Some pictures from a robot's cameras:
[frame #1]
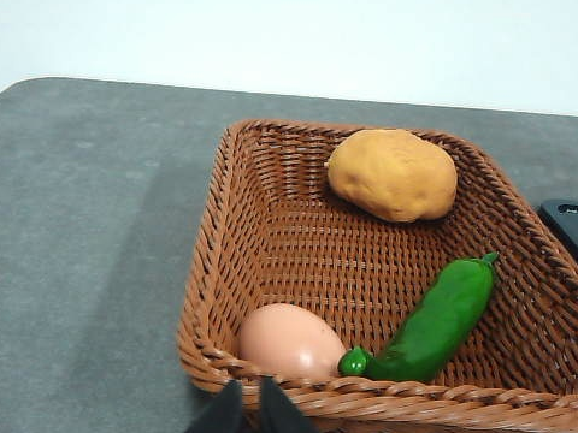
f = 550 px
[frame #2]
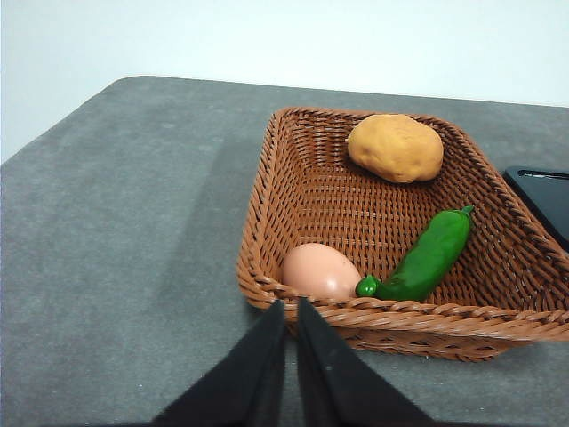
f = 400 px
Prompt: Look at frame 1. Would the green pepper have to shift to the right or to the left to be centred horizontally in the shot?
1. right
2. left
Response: 2

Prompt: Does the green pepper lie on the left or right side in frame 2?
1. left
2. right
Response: 2

